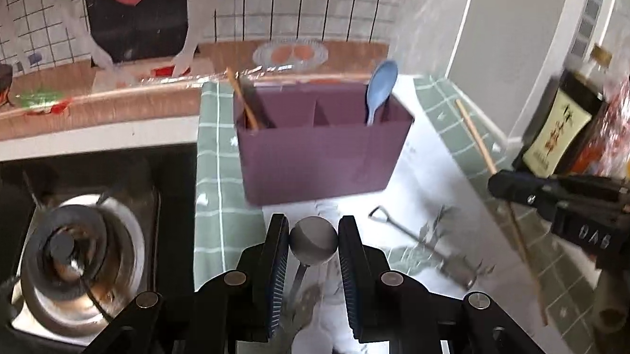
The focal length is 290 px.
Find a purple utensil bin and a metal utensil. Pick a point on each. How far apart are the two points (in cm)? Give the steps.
Purple utensil bin: pixel (319, 151), depth ≈ 28.9 cm
Metal utensil: pixel (453, 266), depth ≈ 28.2 cm
Difference across the image ≈ 20.3 cm
Depth difference = 28.9 - 28.2 = 0.7 cm
Straight-line distance = √(difference across the image² + depth difference²) = √(20.3² + 0.7²) = 20.3 cm
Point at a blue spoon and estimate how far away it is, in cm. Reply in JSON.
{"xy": [385, 76], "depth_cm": 33.8}
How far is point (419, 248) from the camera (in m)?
0.30
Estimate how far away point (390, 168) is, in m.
0.34
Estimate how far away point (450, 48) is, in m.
0.49
